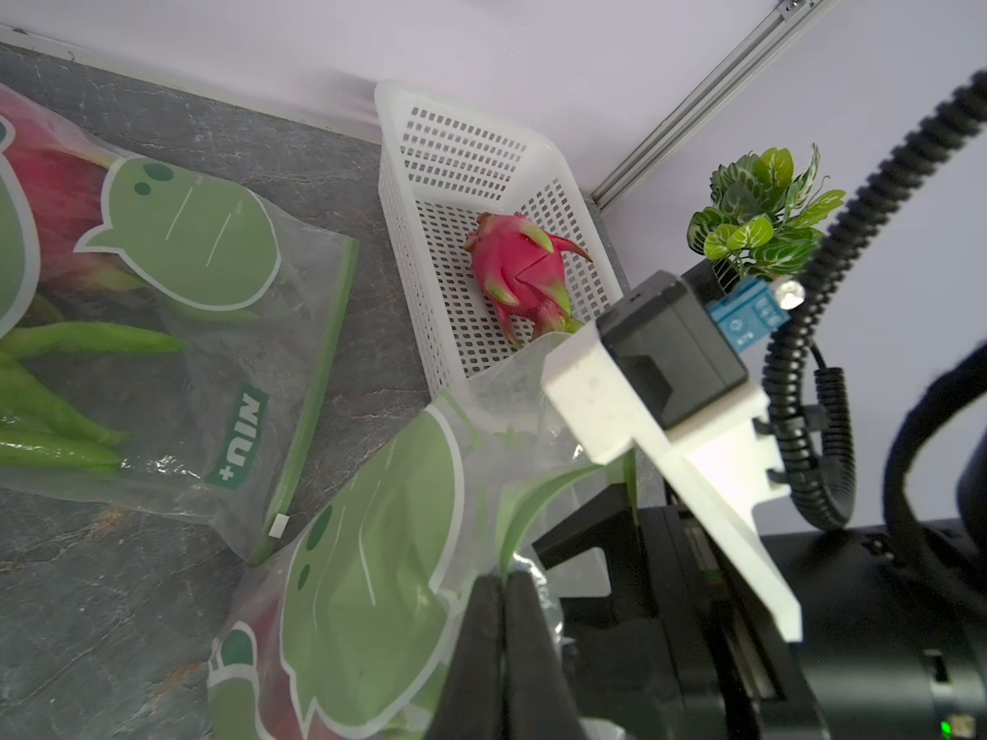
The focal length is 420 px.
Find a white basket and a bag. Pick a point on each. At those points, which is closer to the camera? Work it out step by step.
White basket: pixel (463, 162), depth ≈ 52.3 cm
Bag: pixel (117, 306), depth ≈ 24.2 cm
Compare the depths: 24.2 < 52.3
Closer: bag
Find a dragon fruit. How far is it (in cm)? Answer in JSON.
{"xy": [513, 248], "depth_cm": 44.7}
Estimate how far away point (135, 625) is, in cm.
25.1
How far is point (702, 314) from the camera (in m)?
0.104
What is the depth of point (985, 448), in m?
0.094
